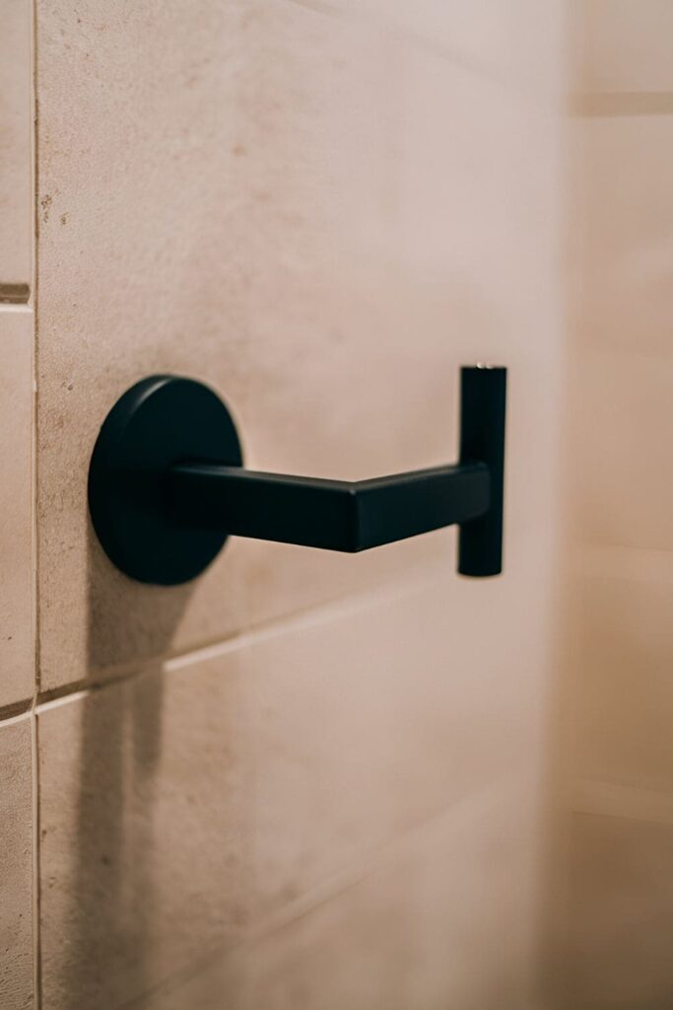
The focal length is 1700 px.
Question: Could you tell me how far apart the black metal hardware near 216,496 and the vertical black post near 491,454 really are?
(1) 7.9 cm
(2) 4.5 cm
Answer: (1)

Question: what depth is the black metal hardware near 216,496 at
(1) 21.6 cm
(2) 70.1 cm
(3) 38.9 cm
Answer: (3)

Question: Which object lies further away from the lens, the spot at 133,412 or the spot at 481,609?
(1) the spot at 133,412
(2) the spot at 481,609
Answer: (2)

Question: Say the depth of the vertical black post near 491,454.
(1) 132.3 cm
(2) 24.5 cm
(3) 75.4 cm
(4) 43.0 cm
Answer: (4)

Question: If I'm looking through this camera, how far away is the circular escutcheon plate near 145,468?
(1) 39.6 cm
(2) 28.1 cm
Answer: (1)

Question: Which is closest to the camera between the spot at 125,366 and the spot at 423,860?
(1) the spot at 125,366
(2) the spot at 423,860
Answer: (1)

